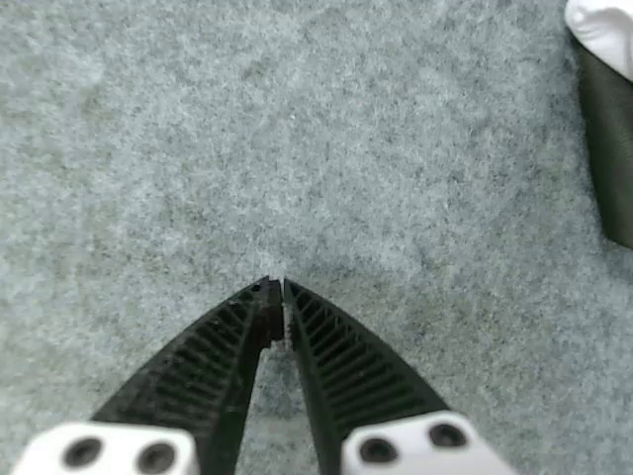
Give the depth of pixel x=191, y=48 relative to the camera. In centimetres, please. Return JSON.
=> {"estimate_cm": 13.4}
What is the distance between the camera and pixel x=518, y=124, in centimetres? Return JSON.
=> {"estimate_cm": 14.8}
Find the real distance, not the image one, between pixel x=47, y=127 and pixel x=98, y=35. In centimetres, please. Return JSON.
=> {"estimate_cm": 3.0}
Pixel x=98, y=35: less than 20 centimetres from camera? Return JSON.
=> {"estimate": true}
distance camera pixel x=47, y=127
In centimetres, please. Return JSON.
=> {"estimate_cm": 12.9}
does pixel x=489, y=75 sit further than 8 centimetres away from the lens
Return JSON.
=> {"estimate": true}
Say the depth of pixel x=304, y=21. In centimetres, please. Return JSON.
=> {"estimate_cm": 13.9}
What depth does the camera see pixel x=183, y=140 at, in centimetres? Return JSON.
=> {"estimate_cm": 13.3}
